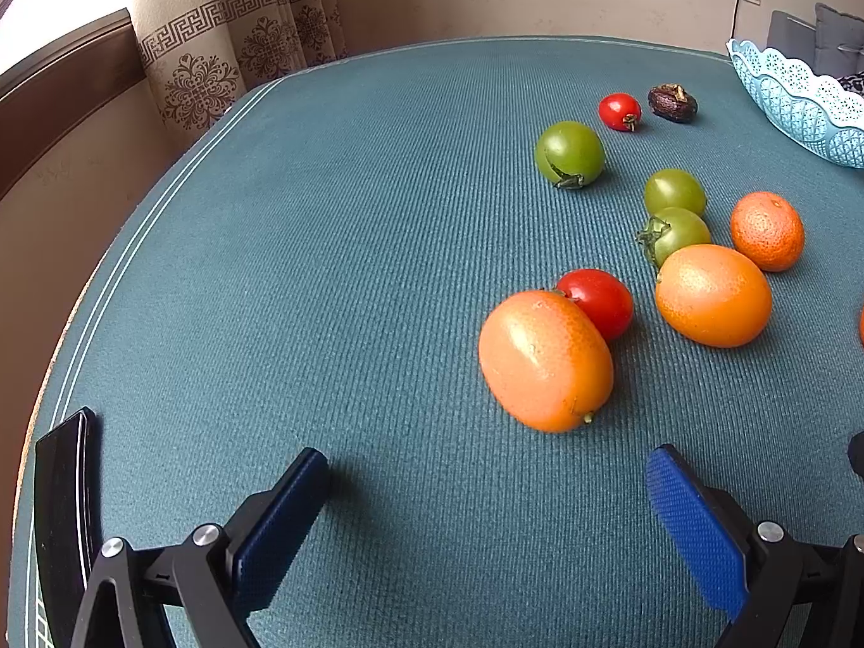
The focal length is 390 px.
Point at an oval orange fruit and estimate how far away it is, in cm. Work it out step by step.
Position in the image: (543, 357)
Endpoints: (501, 303), (588, 420)
Size in the image = √((588 − 501)² + (420 − 303)²) = 146 px
Actual size ≈ 4.0 cm
Distance from the camera = focal length × actual size ÷ size in the image = 390 × 4.0 ÷ 146 = 10.7 cm
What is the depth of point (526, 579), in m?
0.095
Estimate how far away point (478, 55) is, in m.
0.351
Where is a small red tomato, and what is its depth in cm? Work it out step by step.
Position in the image: (599, 294)
Endpoints: (574, 270), (627, 326)
Size in the image = √((627 − 574)² + (326 − 270)²) = 77 px
Actual size ≈ 2.6 cm
Distance from the camera = focal length × actual size ÷ size in the image = 390 × 2.6 ÷ 77 = 13.2 cm
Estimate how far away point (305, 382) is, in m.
0.133
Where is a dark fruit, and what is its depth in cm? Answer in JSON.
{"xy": [669, 102], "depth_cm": 22.5}
